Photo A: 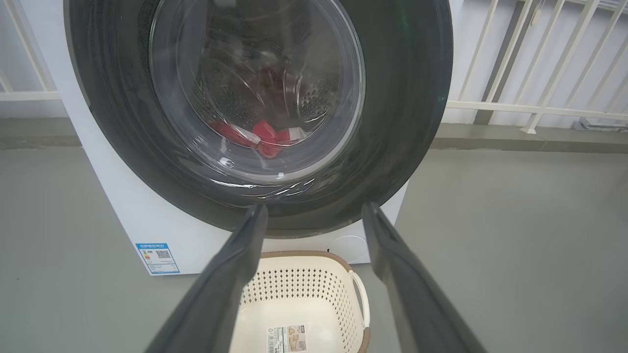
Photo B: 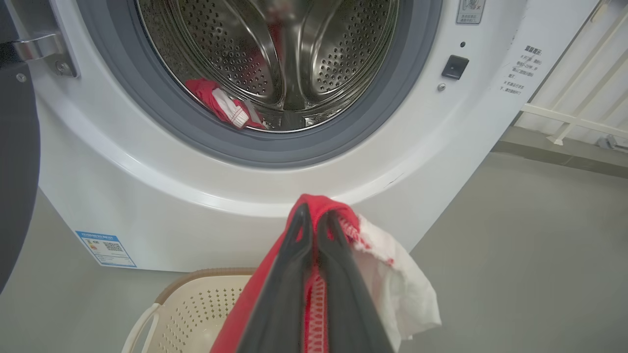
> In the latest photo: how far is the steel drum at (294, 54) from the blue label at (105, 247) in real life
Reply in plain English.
Roughly 56.5 centimetres.
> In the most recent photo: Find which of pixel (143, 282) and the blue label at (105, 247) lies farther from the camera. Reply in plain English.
Pixel (143, 282) is further.
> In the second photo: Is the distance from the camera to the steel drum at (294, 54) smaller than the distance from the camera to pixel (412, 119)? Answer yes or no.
no
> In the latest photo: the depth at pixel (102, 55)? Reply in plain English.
23.0 centimetres.
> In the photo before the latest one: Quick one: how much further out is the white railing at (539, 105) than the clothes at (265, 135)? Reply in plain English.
Something like 98.9 centimetres.
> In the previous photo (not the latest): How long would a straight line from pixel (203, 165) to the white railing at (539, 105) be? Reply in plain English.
Roughly 204.1 centimetres.
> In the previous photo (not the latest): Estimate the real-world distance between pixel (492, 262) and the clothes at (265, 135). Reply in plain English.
Close to 76.7 centimetres.
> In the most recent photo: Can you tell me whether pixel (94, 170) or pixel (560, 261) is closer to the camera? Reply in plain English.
Pixel (94, 170) is nearer.
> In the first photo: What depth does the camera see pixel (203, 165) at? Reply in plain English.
It's 41.9 centimetres away.
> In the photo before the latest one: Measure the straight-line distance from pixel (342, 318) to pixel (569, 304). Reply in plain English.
Roughly 63.4 centimetres.
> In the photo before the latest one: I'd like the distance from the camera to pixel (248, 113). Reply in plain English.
The camera is 48.3 centimetres from pixel (248, 113).
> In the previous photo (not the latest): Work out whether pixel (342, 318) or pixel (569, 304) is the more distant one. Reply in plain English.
Pixel (569, 304), it's more distant.
